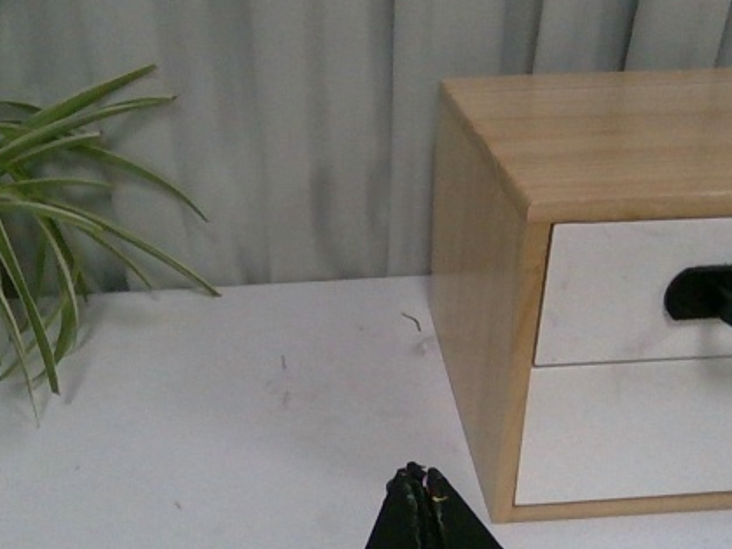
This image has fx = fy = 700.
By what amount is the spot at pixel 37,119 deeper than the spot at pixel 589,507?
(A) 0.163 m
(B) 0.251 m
A

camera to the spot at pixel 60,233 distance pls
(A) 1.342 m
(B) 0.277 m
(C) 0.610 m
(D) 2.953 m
C

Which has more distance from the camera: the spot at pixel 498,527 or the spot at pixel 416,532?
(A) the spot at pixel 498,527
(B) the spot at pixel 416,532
A

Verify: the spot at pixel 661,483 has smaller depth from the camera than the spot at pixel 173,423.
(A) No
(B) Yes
B

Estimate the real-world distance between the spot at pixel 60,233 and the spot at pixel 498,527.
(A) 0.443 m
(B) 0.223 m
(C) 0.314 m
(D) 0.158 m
A

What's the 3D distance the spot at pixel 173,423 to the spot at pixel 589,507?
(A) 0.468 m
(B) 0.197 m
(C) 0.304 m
C

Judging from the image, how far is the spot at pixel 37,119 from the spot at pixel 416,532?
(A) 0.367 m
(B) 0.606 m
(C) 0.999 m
B

